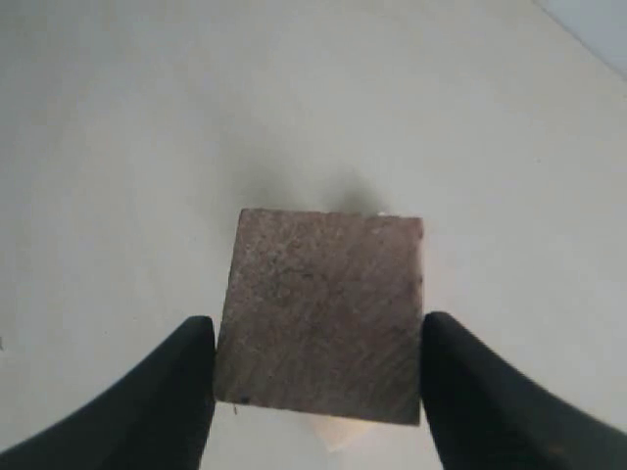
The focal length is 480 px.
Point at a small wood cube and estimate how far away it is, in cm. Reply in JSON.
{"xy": [318, 338], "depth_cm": 10.6}
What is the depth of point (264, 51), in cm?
58.7
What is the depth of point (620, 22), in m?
0.458
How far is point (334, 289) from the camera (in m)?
0.111
